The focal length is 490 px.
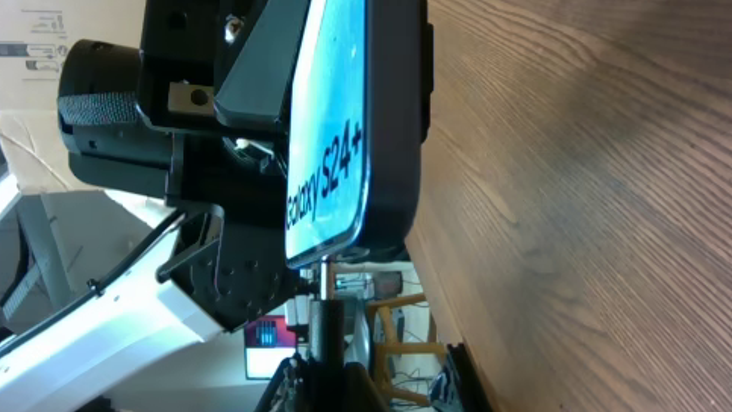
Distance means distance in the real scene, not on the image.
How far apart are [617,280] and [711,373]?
0.233 feet

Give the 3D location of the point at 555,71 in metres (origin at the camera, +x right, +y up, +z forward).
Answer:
(0.132, 0.094, 0.352)

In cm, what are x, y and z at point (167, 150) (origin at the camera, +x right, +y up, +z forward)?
(-9.8, 2.7, 23.7)

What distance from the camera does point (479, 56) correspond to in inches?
18.79

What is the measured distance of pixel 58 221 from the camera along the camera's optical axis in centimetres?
322.6

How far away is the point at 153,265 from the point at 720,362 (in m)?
0.303

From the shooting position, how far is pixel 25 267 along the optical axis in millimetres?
2992

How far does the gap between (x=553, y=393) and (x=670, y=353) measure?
12.6cm

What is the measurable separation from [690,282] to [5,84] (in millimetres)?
839

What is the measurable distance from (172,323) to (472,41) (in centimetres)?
37.9

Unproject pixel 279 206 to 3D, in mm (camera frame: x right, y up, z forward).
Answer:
(-47, 0, 267)

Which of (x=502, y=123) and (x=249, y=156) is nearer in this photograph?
(x=249, y=156)

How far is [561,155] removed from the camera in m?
0.349

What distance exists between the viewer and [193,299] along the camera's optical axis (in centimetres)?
29.1

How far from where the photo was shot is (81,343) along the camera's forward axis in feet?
1.021

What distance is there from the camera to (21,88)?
0.687m

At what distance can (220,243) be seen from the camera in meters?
0.270

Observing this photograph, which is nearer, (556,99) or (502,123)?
(556,99)

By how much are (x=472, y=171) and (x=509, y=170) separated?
0.079 m

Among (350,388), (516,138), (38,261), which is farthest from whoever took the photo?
(38,261)

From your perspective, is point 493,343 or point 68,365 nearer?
point 68,365

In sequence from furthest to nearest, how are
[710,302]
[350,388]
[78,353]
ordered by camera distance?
1. [78,353]
2. [710,302]
3. [350,388]

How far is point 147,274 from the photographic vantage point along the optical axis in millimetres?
297
